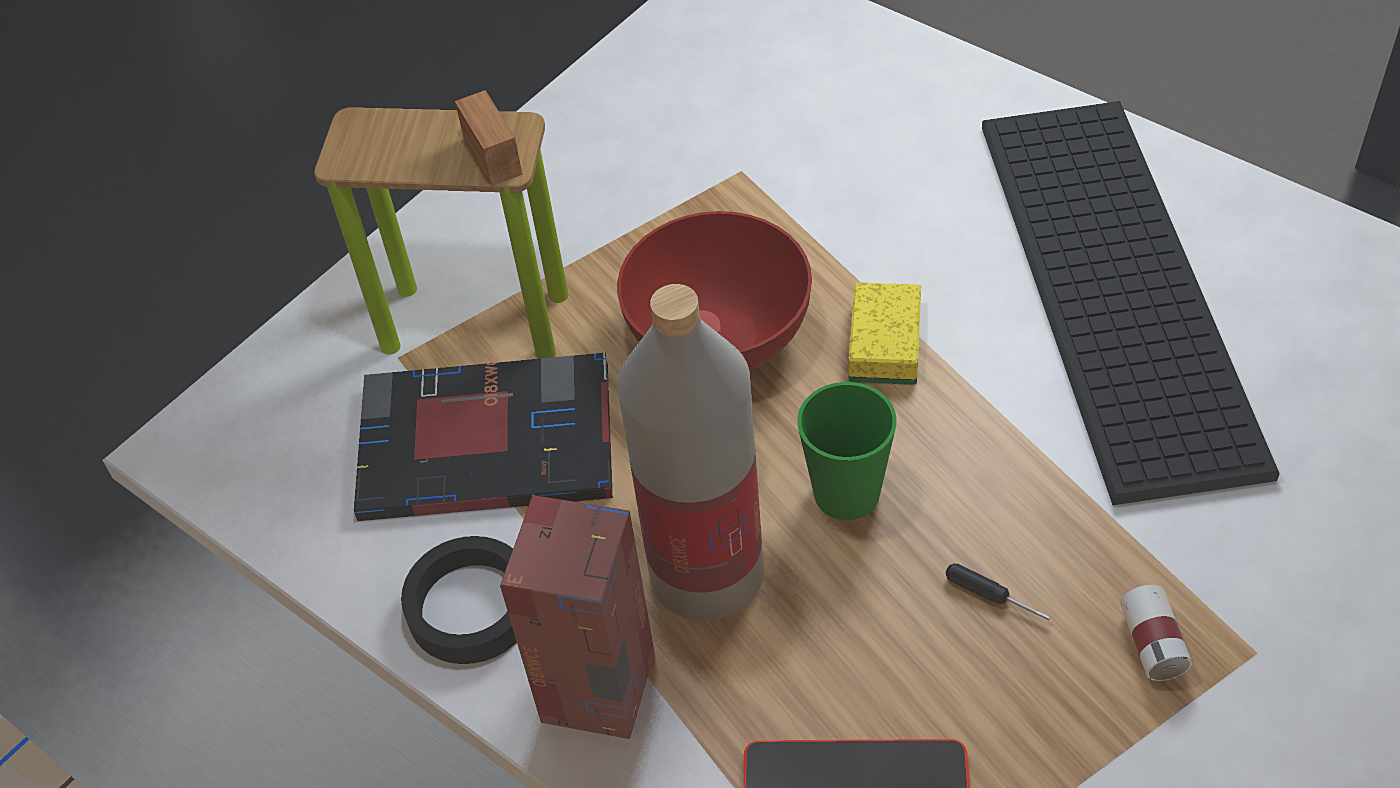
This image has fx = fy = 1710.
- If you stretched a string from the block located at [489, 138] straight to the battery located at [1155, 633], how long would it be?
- 0.60 metres
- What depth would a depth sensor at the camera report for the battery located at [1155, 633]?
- 1.21 metres
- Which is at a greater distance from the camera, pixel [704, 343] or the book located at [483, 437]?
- The book located at [483, 437]
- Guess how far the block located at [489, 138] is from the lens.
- 1.27 metres
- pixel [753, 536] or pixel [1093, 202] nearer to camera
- Pixel [753, 536]
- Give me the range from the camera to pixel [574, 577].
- 1.09 metres
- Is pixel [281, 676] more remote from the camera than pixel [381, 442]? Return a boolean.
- True
